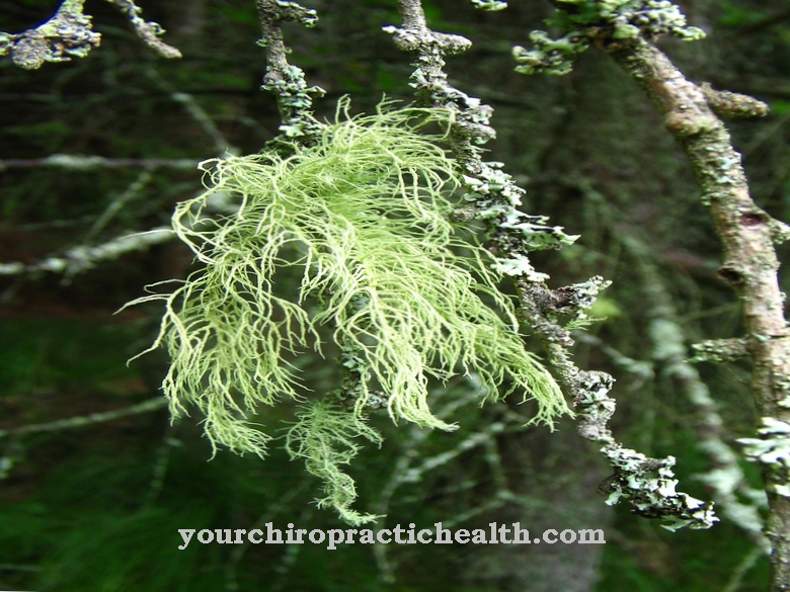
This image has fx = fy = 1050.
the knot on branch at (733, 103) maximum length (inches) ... 0.7
